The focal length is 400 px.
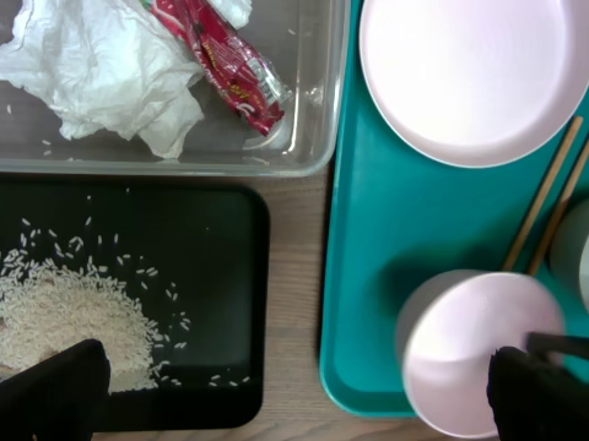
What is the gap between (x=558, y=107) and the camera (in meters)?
0.309

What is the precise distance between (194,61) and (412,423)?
35.5 centimetres

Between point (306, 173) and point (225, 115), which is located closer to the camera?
point (306, 173)

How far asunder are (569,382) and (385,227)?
25.8cm

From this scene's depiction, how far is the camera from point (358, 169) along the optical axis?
317 mm

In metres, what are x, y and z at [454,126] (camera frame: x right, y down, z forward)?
(0.128, -0.075, 0.315)

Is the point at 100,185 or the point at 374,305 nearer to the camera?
the point at 100,185

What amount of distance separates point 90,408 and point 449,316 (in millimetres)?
261

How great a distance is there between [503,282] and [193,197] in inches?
9.27

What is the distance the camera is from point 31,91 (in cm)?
26.6

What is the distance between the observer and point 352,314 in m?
0.337

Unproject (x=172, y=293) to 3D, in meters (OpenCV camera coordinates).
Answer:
(-0.097, 0.058, 0.319)

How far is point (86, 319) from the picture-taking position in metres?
0.314

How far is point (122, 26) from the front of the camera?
0.240 meters

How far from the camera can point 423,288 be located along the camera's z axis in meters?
0.298

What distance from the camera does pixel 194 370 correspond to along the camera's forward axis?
0.332 m

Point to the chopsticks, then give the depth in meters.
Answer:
(542, 195), 0.333 meters

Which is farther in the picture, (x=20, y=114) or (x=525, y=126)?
(x=525, y=126)
